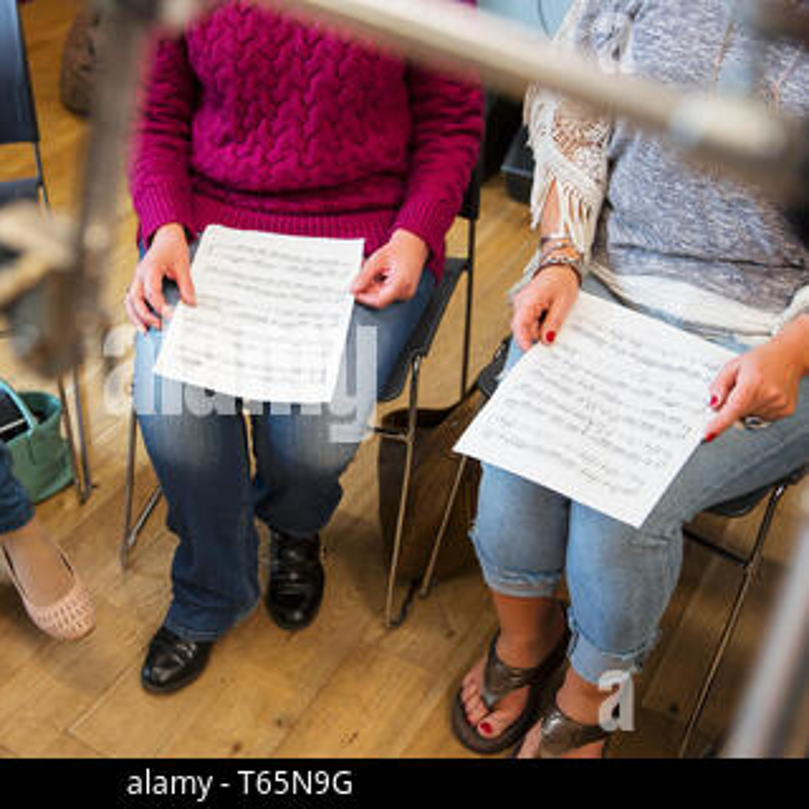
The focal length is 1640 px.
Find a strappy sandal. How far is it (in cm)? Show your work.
Position in the image: (499, 691)
Edges: (463, 744), (565, 630)
Span in the image = √((565 − 463)² + (744 − 630)²) = 153 px
True span ≈ 17.9 cm
Distance from the camera = focal length × true span ÷ span in the image = 1640 × 17.9 ÷ 153 = 191.9 cm
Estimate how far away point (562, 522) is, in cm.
181.7
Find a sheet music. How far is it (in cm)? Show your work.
Position in the image: (602, 410)
Edges: (456, 451), (731, 355)
Span in the image = √((731 − 456)² + (451 − 355)²) = 291 px
True span ≈ 31.3 cm
Distance from the camera = focal length × true span ÷ span in the image = 1640 × 31.3 ÷ 291 = 176.4 cm
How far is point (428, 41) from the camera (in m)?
1.00
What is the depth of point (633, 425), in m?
1.74
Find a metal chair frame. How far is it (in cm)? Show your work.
Position in the image: (383, 431)
Edges: (125, 567), (468, 329)
Span in the image = √((468 − 125)² + (567 − 329)²) = 417 px
True span ≈ 55.1 cm
Distance from the camera = focal length × true span ÷ span in the image = 1640 × 55.1 ÷ 417 = 216.7 cm
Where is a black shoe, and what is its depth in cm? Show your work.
Position in the image: (294, 580)
Edges: (289, 630), (297, 539)
Span in the image = √((297 − 289)² + (630 − 539)²) = 91 px
True span ≈ 11.6 cm
Distance from the camera = focal length × true span ÷ span in the image = 1640 × 11.6 ÷ 91 = 209.1 cm
